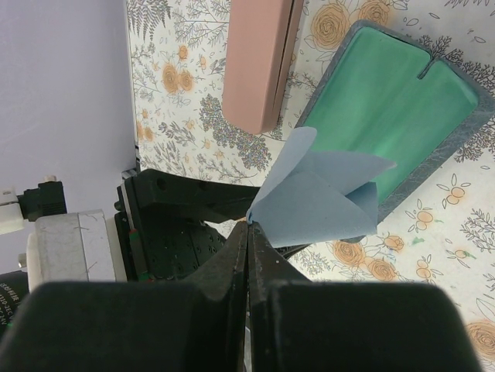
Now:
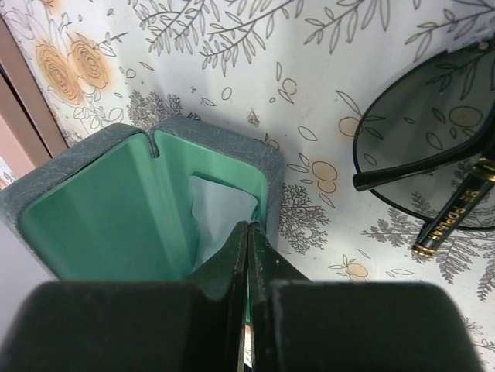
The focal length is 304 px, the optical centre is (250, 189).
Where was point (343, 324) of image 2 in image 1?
on the gripper
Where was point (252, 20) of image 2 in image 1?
out of view
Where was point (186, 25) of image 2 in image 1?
out of view
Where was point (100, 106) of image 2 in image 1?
hidden
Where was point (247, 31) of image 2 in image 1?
out of view
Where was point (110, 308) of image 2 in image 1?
on the gripper
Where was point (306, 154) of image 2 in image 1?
out of view
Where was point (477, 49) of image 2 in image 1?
out of view
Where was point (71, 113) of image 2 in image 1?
[316, 56]
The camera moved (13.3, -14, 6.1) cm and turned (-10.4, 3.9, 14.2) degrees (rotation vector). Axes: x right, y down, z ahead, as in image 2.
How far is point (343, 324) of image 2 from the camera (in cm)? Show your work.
Match in image 1: it moves with the camera, so can't triangulate
Estimated depth: about 3.0 cm
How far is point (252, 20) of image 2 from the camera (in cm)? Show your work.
Match in image 1: out of view, so can't triangulate
Estimated depth: about 10.3 cm
